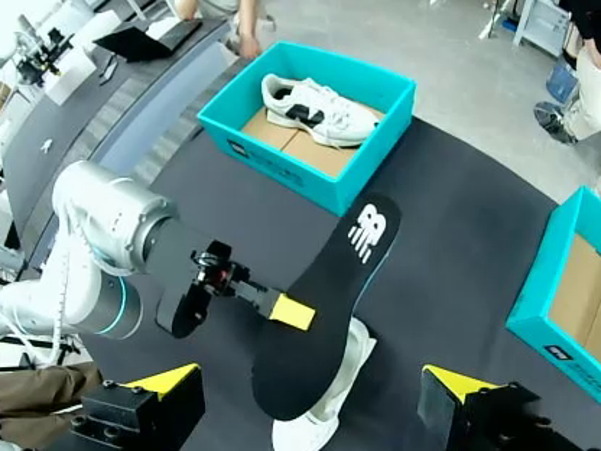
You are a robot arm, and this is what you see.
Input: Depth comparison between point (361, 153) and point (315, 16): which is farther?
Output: point (315, 16)
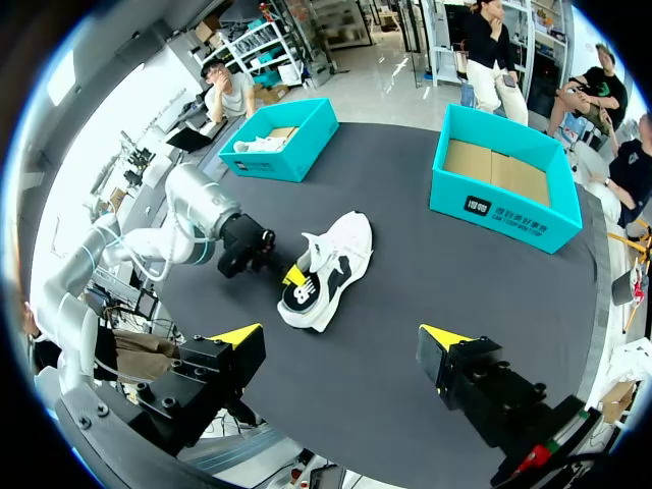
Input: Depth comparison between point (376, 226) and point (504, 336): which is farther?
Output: point (376, 226)
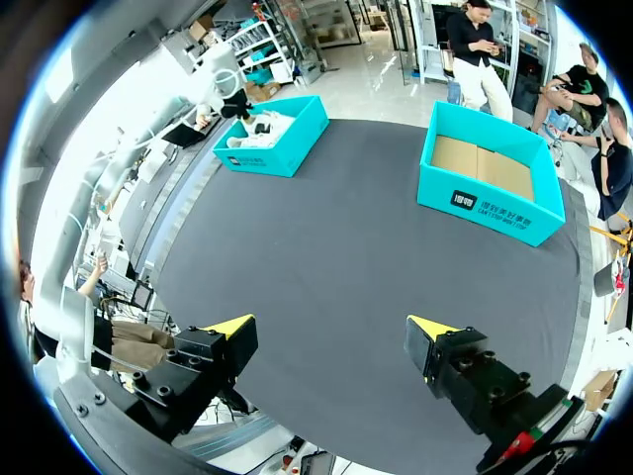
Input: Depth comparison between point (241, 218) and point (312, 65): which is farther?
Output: point (312, 65)
